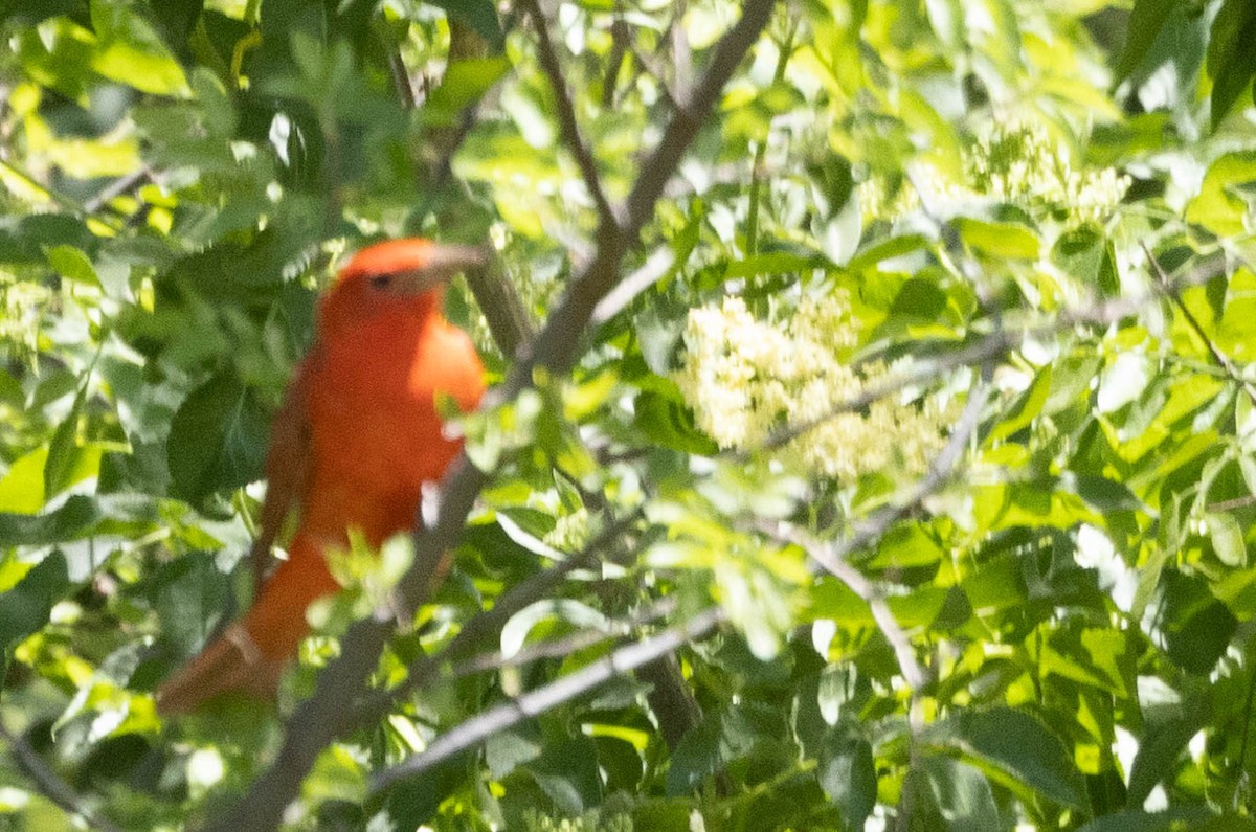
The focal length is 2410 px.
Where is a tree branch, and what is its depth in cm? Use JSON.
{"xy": [976, 356], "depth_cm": 72.6}
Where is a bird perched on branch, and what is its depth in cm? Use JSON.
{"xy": [345, 450], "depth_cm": 93.0}
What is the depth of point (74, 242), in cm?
81.7
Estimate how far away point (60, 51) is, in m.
0.855
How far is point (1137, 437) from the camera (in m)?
0.853
